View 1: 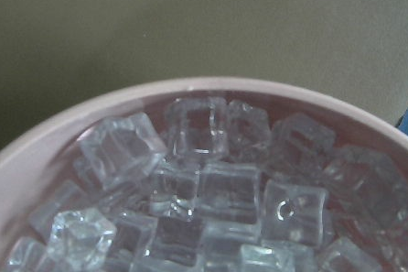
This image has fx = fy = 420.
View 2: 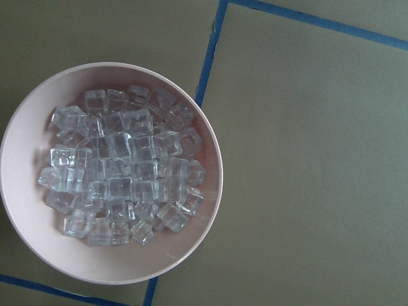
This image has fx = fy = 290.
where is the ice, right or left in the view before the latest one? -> Left
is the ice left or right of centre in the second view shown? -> Left
